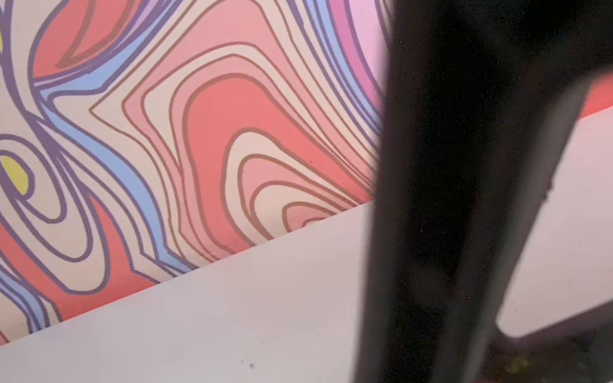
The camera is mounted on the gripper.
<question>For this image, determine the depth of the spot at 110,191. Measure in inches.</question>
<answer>21.3 inches.</answer>
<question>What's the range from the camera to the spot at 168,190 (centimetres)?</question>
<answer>54.9 centimetres.</answer>
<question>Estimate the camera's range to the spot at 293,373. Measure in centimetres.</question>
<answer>39.7 centimetres.</answer>
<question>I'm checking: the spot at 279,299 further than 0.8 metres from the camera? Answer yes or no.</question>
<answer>No.</answer>
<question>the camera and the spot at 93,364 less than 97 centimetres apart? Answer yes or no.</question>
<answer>Yes.</answer>
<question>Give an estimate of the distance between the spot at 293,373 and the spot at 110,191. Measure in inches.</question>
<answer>9.7 inches.</answer>
